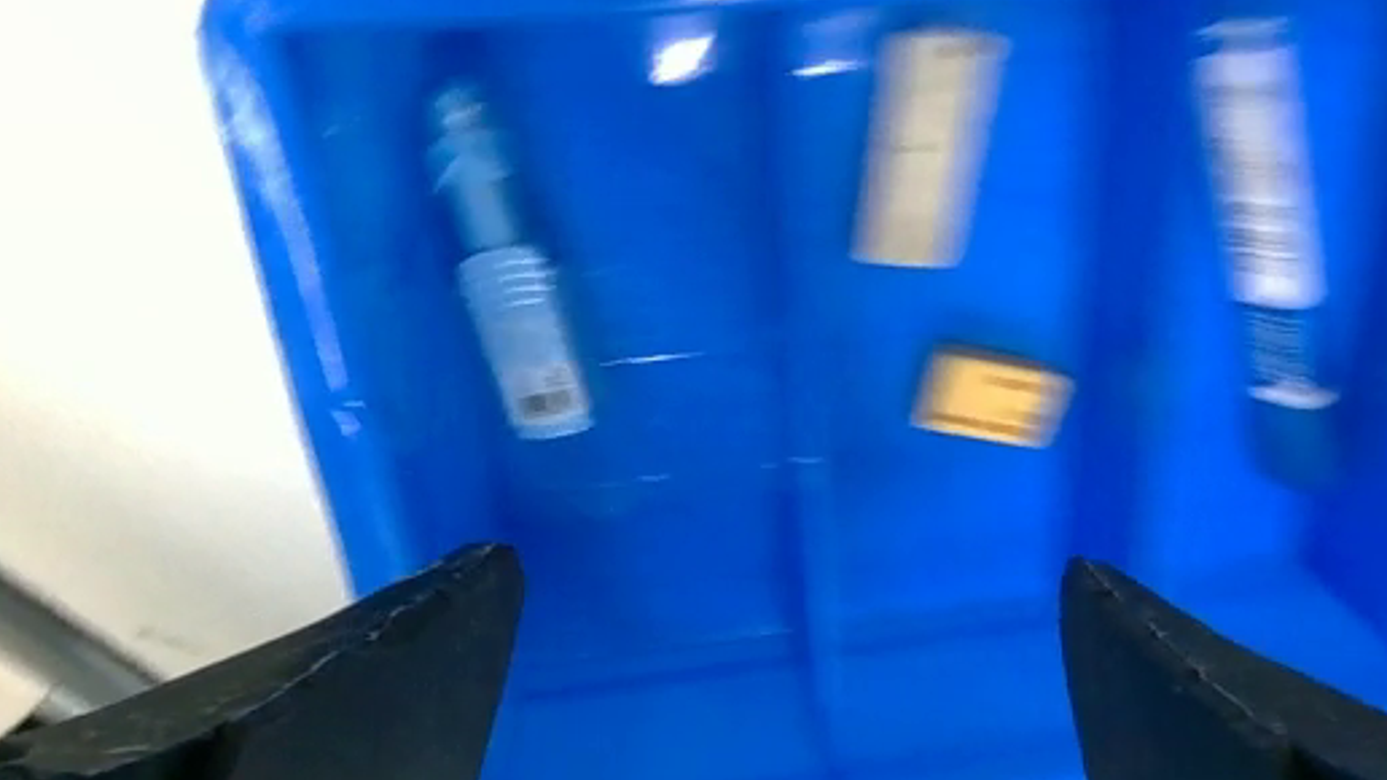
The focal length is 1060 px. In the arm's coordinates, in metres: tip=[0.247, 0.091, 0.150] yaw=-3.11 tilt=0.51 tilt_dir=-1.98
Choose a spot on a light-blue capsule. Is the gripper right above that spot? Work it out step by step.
Light-blue capsule: at (506, 291)
Where the gripper would land: (681, 311)
Gap right in the picture: about -0.041 m
Gap up in the picture: about 0.010 m
Picture right, in the arm's axes = (cos(yaw), sin(yaw)) = (cos(-3.11), sin(-3.11)) = (-1.000, -0.032)
Picture up, in the arm's axes = (-sin(yaw), cos(yaw)) = (0.032, -1.000)
Move = gap right * picture right + gap up * picture up = -0.041 * (-1.000, -0.032) + 0.010 * (0.032, -1.000) = (0.041, -0.009) m
Target = tip + move = (0.247, 0.091) + (0.041, -0.009) = (0.288, 0.082) m
Distance to move = sqrt(0.041^2 + (-0.009)^2) = 0.042 m
Lined up (within 0.02 m)? 0.042 >= 0.02, so no
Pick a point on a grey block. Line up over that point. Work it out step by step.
Grey block: at (928, 111)
Where the gripper would land: (681, 311)
Gap right in the picture: about 0.059 m
Gap up in the picture: about 0.048 m
Picture right, in the arm's axes = (cos(yaw), sin(yaw)) = (cos(-3.11), sin(-3.11)) = (-1.000, -0.032)
Picture up, in the arm's axes = (-sin(yaw), cos(yaw)) = (0.032, -1.000)
Move = gap right * picture right + gap up * picture up = 0.059 * (-1.000, -0.032) + 0.048 * (0.032, -1.000) = (-0.057, -0.050) m
Target = tip + move = (0.247, 0.091) + (-0.057, -0.050) = (0.190, 0.041) m
Distance to move = sqrt((-0.057)^2 + (-0.050)^2) = 0.076 m
Lined up before the move (within 0.02 m)? 0.076 >= 0.02, so no
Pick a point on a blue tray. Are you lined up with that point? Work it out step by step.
Blue tray: at (288, 205)
Where the gripper would land: (681, 311)
Gap right in the picture: about -0.069 m
Gap up in the picture: about 0.043 m
Picture right, in the arm's axes = (cos(yaw), sin(yaw)) = (cos(-3.11), sin(-3.11)) = (-1.000, -0.032)
Picture up, in the arm's axes = (-sin(yaw), cos(yaw)) = (0.032, -1.000)
Move = gap right * picture right + gap up * picture up = -0.069 * (-1.000, -0.032) + 0.043 * (0.032, -1.000) = (0.070, -0.041) m
Target = tip + move = (0.247, 0.091) + (0.070, -0.041) = (0.317, 0.050) m
Distance to move = sqrt(0.070^2 + (-0.041)^2) = 0.081 m
Lined up (within 0.02 m)? 0.081 >= 0.02, so no
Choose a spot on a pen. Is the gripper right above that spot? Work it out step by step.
Pen: at (1264, 232)
Where the gripper would land: (681, 311)
Gap right in the picture: about 0.154 m
Gap up in the picture: about 0.017 m
Picture right, in the arm's axes = (cos(yaw), sin(yaw)) = (cos(-3.11), sin(-3.11)) = (-1.000, -0.032)
Picture up, in the arm's axes = (-sin(yaw), cos(yaw)) = (0.032, -1.000)
Move = gap right * picture right + gap up * picture up = 0.154 * (-1.000, -0.032) + 0.017 * (0.032, -1.000) = (-0.153, -0.022) m
Target = tip + move = (0.247, 0.091) + (-0.153, -0.022) = (0.094, 0.069) m
Distance to move = sqrt((-0.153)^2 + (-0.022)^2) = 0.155 m
Lined up (within 0.02 m)? 0.155 >= 0.02, so no
